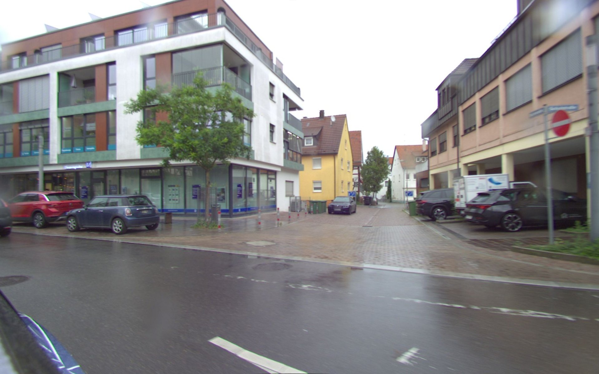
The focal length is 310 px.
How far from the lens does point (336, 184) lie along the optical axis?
120 feet

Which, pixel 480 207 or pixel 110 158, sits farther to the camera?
pixel 110 158

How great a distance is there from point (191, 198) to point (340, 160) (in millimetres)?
22780

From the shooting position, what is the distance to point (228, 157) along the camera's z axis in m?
13.8

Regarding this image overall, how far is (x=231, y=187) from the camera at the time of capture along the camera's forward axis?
1767 centimetres

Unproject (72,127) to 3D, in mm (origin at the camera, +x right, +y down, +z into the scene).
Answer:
(-14277, -3658, 19952)

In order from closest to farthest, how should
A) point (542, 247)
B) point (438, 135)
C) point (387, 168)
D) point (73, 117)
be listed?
point (542, 247) → point (73, 117) → point (438, 135) → point (387, 168)

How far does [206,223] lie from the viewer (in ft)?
43.4

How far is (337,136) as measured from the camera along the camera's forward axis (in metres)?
38.5

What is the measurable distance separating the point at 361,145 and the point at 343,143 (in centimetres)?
1505

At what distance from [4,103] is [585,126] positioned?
33784 mm

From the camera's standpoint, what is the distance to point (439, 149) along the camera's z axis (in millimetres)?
28905

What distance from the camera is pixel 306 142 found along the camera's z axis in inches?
1541

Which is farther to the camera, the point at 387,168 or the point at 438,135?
the point at 387,168

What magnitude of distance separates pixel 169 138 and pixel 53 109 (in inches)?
540

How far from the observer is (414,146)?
60079 millimetres

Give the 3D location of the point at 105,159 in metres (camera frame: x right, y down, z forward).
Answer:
(-11.35, -1.53, 18.70)

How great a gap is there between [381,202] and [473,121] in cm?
5701

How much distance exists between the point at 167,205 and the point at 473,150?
18.9 meters

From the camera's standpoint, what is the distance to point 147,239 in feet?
34.1

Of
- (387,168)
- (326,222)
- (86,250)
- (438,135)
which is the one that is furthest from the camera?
(387,168)

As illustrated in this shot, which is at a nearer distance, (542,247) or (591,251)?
(591,251)

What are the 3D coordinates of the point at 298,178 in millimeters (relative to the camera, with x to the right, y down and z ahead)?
(297, -717, 29155)
